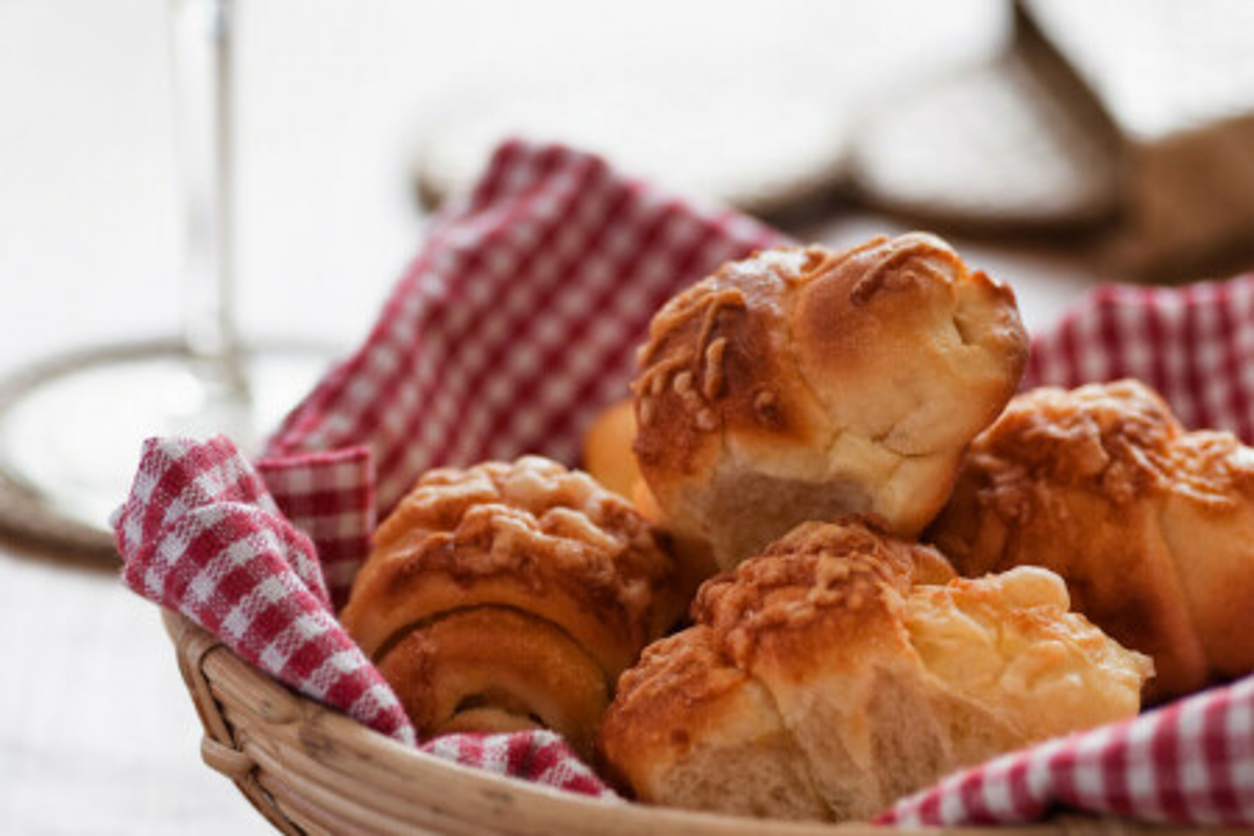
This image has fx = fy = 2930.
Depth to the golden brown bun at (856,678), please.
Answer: 51.1 cm.
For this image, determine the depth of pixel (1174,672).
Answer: 56.7 cm.
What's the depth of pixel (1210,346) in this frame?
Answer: 74.2 cm.
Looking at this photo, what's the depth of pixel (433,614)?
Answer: 57.1 cm.
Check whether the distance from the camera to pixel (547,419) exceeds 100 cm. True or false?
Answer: False.
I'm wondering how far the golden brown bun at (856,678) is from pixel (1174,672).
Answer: 8.7 cm.
